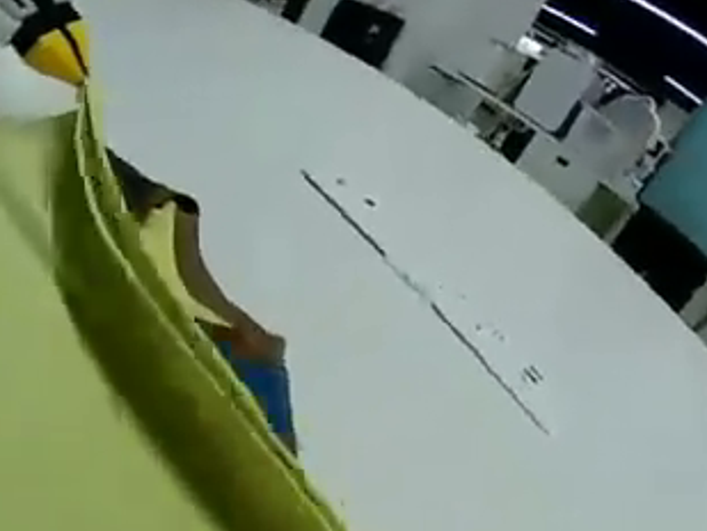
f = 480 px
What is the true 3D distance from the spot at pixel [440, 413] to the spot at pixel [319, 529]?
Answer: 13.2 centimeters
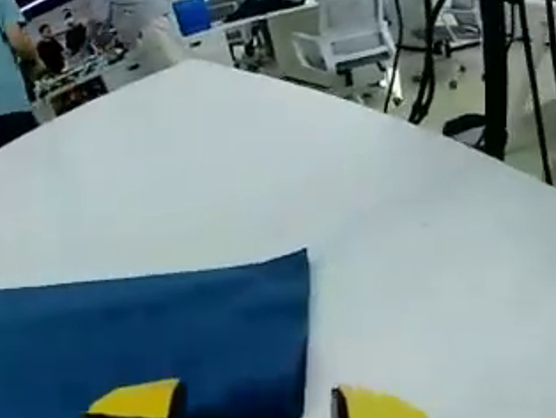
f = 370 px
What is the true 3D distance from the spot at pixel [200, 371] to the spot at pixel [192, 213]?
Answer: 14.2 centimeters
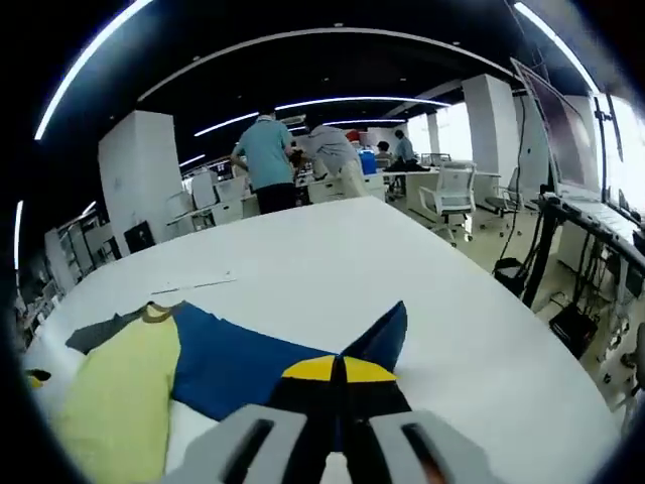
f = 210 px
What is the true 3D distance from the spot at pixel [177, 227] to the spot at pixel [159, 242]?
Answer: 33.3 centimeters
